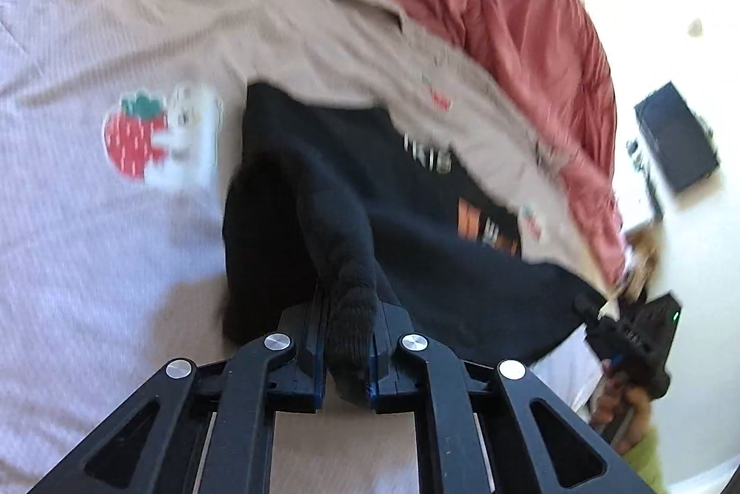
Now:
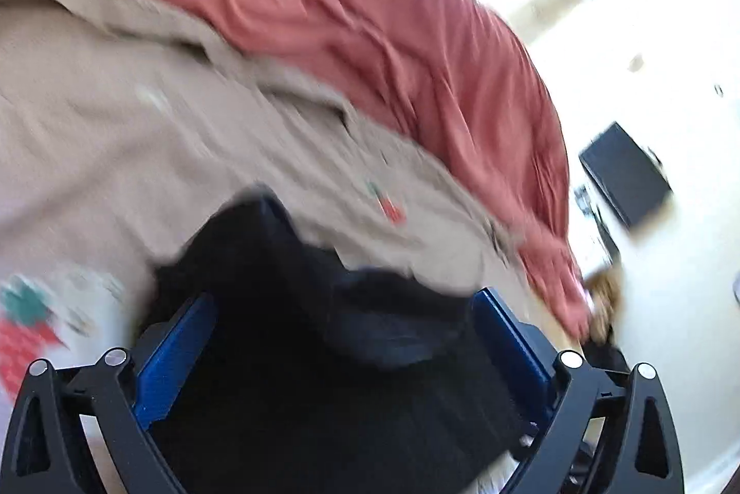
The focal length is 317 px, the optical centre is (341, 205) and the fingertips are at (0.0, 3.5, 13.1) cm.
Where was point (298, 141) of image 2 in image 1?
[359, 33]
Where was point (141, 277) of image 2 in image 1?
[238, 95]
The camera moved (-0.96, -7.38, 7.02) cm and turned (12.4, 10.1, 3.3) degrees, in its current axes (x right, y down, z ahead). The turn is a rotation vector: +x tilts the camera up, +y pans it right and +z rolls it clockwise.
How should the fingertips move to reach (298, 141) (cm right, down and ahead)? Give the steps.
Same point in image 1: (359, 33)
Lens distortion: too large to triangulate
Estimated depth ≈ 37.0 cm
Right of the camera ≈ -5.0 cm
Down from the camera ≈ -7.7 cm
From the fingertips = (right, down, depth) − fingertips = (-5.0, -7.7, 37.0) − (0.0, 3.5, 13.1) = (-5.0, -11.2, 23.9) cm
Between the fingers? no
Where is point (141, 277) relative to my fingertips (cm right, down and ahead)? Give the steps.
Same point in image 1: (238, 95)
Lens distortion: too large to triangulate
Estimated depth ≈ 15.6 cm
Right of the camera ≈ -11.7 cm
Down from the camera ≈ 4.2 cm
From the fingertips = (right, down, depth) − fingertips = (-11.7, 4.2, 15.6) − (0.0, 3.5, 13.1) = (-11.7, 0.7, 2.5) cm
Between the fingers? no
